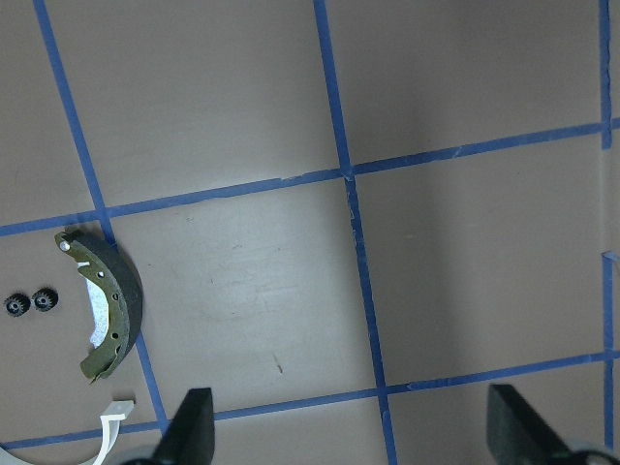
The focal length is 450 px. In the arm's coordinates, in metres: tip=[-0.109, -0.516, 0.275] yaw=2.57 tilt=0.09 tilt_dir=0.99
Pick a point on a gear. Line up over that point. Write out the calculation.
Gear: pixel (17, 304)
Spot straight below the gripper: (327, 234)
Error right in the image: about -0.309 m
Error up in the image: about -0.062 m
Image right, in the arm's axes = (cos(yaw), sin(yaw)) = (cos(2.57), sin(2.57)) = (-0.841, 0.541)
Image up, in the arm's axes = (-sin(yaw), cos(yaw)) = (-0.541, -0.841)
Move = error right * image right + error up * image up = -0.309 * (-0.841, 0.541) + (-0.062) * (-0.541, -0.841) = (0.293, -0.115) m
New position = tip + move = (-0.109, -0.516) + (0.293, -0.115) = (0.184, -0.631) m
Distance to move = sqrt(0.293^2 + (-0.115)^2) = 0.315 m
Lined up before the move (within 0.02 m)? 0.315 >= 0.02, so no
